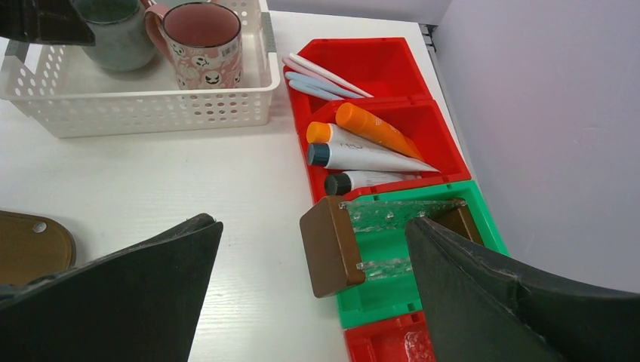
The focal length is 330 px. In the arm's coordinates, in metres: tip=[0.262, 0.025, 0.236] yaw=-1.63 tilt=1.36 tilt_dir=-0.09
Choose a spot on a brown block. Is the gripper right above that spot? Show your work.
Brown block: at (328, 249)
Where the gripper would land: (283, 297)
Error right in the image ≈ 0.032 m
Error up in the image ≈ 0.025 m
Image right, in the arm's axes = (cos(yaw), sin(yaw)) = (cos(-1.63), sin(-1.63)) = (-0.059, -0.998)
Image up, in the arm's axes = (-sin(yaw), cos(yaw)) = (0.998, -0.059)
Move = error right × image right + error up × image up = 0.032 × (-0.059, -0.998) + 0.025 × (0.998, -0.059) = (0.023, -0.033) m
New position = tip + move = (0.262, 0.025) + (0.023, -0.033) = (0.285, -0.008) m
Distance to move = √(0.023² + (-0.033)²) = 0.040 m
Lined up (within 0.02 m)? 0.040 ≥ 0.02, so no
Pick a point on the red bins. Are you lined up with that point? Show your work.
Red bins: at (392, 60)
Where the gripper would land: (283, 297)
Error right in the image ≈ 0.145 m
Error up in the image ≈ 0.339 m
Image right, in the arm's axes = (cos(yaw), sin(yaw)) = (cos(-1.63), sin(-1.63)) = (-0.059, -0.998)
Image up, in the arm's axes = (-sin(yaw), cos(yaw)) = (0.998, -0.059)
Move = error right × image right + error up × image up = 0.145 × (-0.059, -0.998) + 0.339 × (0.998, -0.059) = (0.330, -0.165) m
New position = tip + move = (0.262, 0.025) + (0.330, -0.165) = (0.592, -0.140) m
Distance to move = √(0.330² + (-0.165)²) = 0.369 m
Lined up (within 0.02 m)? 0.369 ≥ 0.02, so no
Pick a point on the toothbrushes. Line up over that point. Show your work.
Toothbrushes: at (326, 75)
Where the gripper would land: (283, 297)
Error right in the image ≈ 0.043 m
Error up in the image ≈ 0.296 m
Image right, in the arm's axes = (cos(yaw), sin(yaw)) = (cos(-1.63), sin(-1.63)) = (-0.059, -0.998)
Image up, in the arm's axes = (-sin(yaw), cos(yaw)) = (0.998, -0.059)
Move = error right × image right + error up × image up = 0.043 × (-0.059, -0.998) + 0.296 × (0.998, -0.059) = (0.293, -0.060) m
New position = tip + move = (0.262, 0.025) + (0.293, -0.060) = (0.555, -0.035) m
Distance to move = √(0.293² + (-0.060)²) = 0.299 m
Lined up before moving (within 0.02 m)? 0.299 ≥ 0.02, so no
